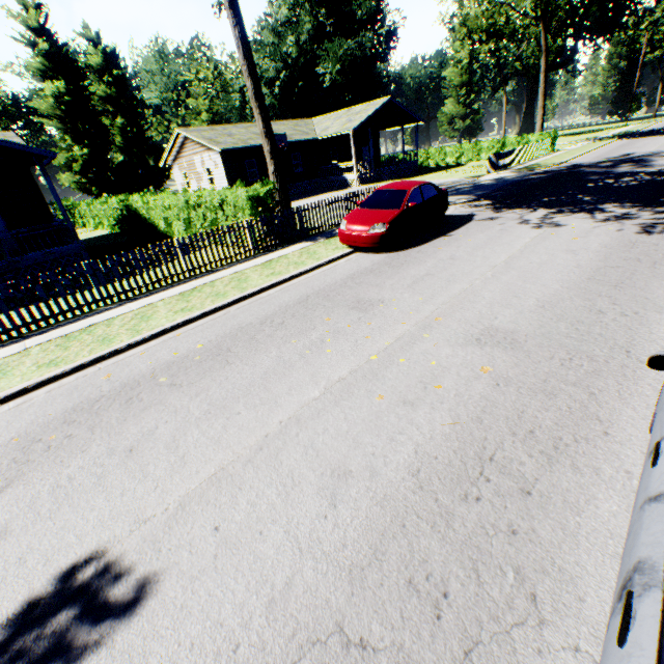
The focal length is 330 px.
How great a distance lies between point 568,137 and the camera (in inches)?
2056

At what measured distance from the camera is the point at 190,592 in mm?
2588

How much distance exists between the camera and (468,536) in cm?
265

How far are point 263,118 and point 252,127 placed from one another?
21.6 meters

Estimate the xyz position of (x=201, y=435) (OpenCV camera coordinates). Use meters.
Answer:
(-1.63, 1.29, 4.15)

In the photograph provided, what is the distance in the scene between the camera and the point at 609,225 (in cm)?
925

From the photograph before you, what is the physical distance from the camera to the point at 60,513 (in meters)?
3.42

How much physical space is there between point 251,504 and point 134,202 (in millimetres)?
23274

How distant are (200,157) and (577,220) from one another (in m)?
28.4

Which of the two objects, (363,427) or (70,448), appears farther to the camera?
(70,448)

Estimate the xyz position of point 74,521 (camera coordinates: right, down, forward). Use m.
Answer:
(-2.57, 1.89, 3.31)

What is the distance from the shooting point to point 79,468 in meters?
3.95

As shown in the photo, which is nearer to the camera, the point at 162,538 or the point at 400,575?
the point at 400,575

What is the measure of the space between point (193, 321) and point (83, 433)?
11.2 ft

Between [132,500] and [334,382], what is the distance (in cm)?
267

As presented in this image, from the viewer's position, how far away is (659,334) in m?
4.61

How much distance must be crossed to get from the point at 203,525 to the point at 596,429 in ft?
13.0

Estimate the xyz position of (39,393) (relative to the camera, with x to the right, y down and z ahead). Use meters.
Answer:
(-5.00, 1.06, 5.69)

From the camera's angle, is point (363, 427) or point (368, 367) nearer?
point (363, 427)

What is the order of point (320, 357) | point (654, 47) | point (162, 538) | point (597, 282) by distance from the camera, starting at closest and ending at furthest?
point (162, 538) < point (320, 357) < point (597, 282) < point (654, 47)

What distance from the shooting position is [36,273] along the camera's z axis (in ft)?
45.8

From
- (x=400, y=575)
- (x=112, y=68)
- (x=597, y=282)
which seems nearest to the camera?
(x=400, y=575)

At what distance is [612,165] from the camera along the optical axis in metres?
19.0
